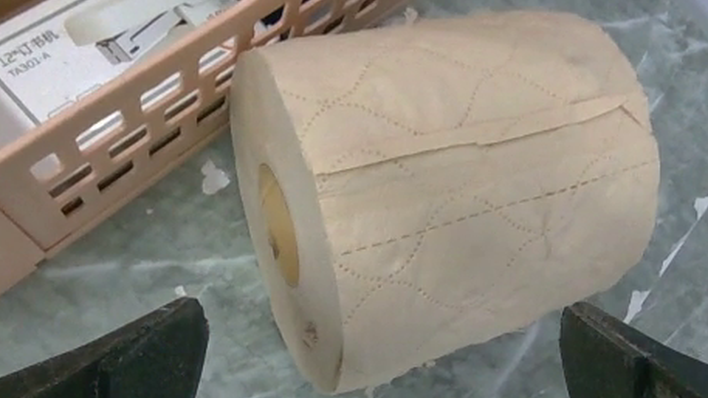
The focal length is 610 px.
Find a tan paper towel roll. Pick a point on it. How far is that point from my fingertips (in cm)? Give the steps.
Where the fingertips would meet: at (394, 306), depth ≈ 14.9 cm
Tan paper towel roll: at (442, 188), depth ≈ 15.5 cm
Ahead = object depth - fingertip depth = 15.5 - 14.9 = 0.6 cm
Right of the fingertips ≈ 1.2 cm
Down from the fingertips ≈ -2.9 cm
Total distance = √(ahead² + right² + down²) = √(0.6² + 1.2² + (-2.9)²) = 3.2 cm
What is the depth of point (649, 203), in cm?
18.7
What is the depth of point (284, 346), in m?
0.239
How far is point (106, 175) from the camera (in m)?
0.196
